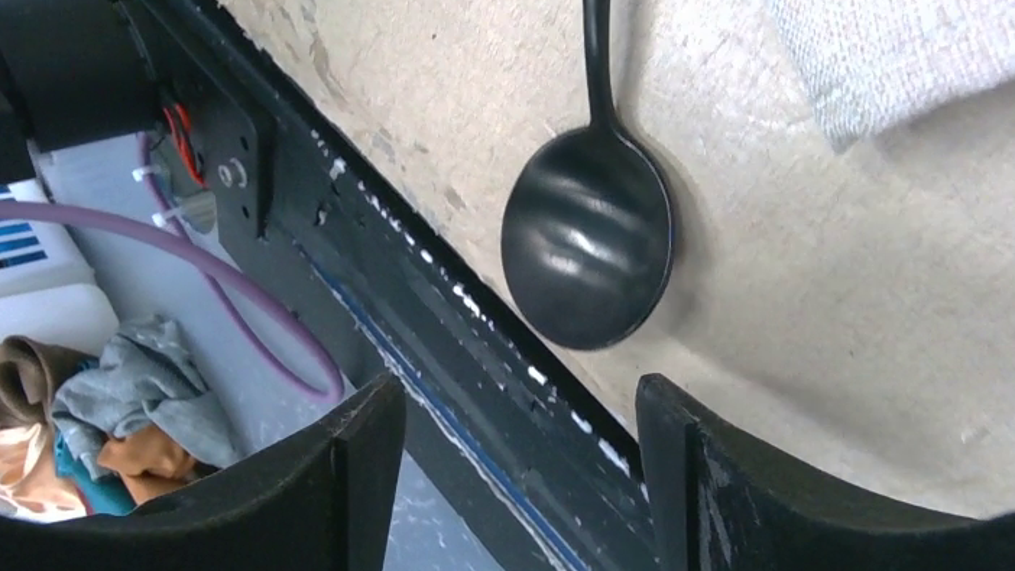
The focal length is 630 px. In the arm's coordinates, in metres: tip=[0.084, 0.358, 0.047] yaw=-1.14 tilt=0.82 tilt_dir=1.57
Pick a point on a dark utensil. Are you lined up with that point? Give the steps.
Dark utensil: pixel (589, 208)
Where the gripper would land if it went straight down: (568, 353)
Offset right in the picture ≈ 0.000 m
Offset up in the picture ≈ 0.038 m
Picture right, in the arm's axes = (cos(yaw), sin(yaw)) = (cos(-1.14), sin(-1.14)) = (0.418, -0.909)
Picture up, in the arm's axes = (-sin(yaw), cos(yaw)) = (0.909, 0.418)
Move = offset right × picture right + offset up × picture up = 0.000 × (0.418, -0.909) + 0.038 × (0.909, 0.418) = (0.035, 0.016) m
Target = tip + move = (0.084, 0.358) + (0.035, 0.016) = (0.119, 0.374) m
Length of the move = √(0.035² + 0.016²) = 0.038 m
Lined up (within 0.02 m)? 0.038 ≥ 0.02, so no
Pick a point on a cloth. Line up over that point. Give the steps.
Cloth: pixel (146, 389)
Where the gripper would land if it went straight down: (568, 353)
Offset right in the picture ≈ -0.384 m
Offset up in the picture ≈ -0.211 m
Picture right, in the arm's axes = (cos(yaw), sin(yaw)) = (cos(-1.14), sin(-1.14)) = (0.418, -0.909)
Picture up, in the arm's axes = (-sin(yaw), cos(yaw)) = (0.909, 0.418)
Move = offset right × picture right + offset up × picture up = -0.384 × (0.418, -0.909) + (-0.211) × (0.909, 0.418) = (-0.352, 0.261) m
Target = tip + move = (0.084, 0.358) + (-0.352, 0.261) = (-0.268, 0.619) m
Length of the move = √((-0.352)² + 0.261²) = 0.438 m
Lined up before the move (within 0.02 m)? 0.438 ≥ 0.02, so no
